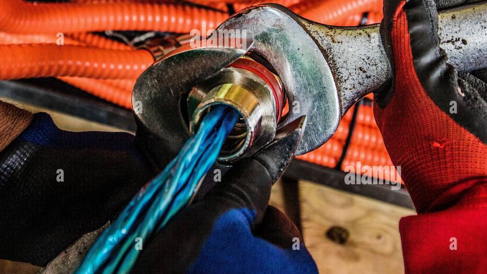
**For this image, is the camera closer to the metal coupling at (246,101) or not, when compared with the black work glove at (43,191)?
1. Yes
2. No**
1. Yes

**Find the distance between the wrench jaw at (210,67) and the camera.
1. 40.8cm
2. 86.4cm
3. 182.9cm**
1. 40.8cm

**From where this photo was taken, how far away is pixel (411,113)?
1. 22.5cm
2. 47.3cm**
2. 47.3cm

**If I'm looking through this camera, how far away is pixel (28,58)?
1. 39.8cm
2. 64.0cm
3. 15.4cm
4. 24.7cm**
2. 64.0cm

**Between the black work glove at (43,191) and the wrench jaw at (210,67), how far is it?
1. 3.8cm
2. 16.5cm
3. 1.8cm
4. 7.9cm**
2. 16.5cm

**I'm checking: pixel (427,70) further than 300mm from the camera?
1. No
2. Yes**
2. Yes

